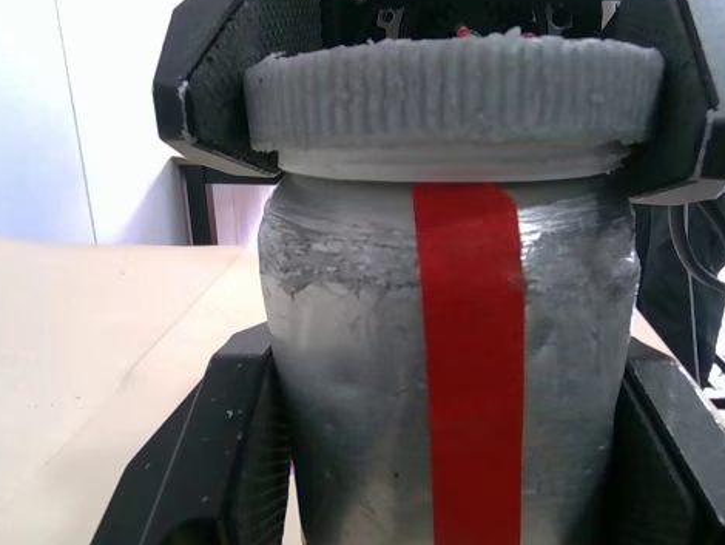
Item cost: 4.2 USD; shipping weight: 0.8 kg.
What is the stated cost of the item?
4.2 USD.

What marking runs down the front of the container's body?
A vertical red stripe runs down the front of the container's body.

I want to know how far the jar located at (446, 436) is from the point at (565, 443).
about 0.5 in

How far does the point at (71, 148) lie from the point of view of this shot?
about 38.7 in

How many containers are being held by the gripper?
One container.

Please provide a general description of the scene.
The photograph is a close view of a container held among black gripper parts. A pale surface extends behind it on the left, with a light wall or panel beyond. Dark objects and cables are visible at the right edge.

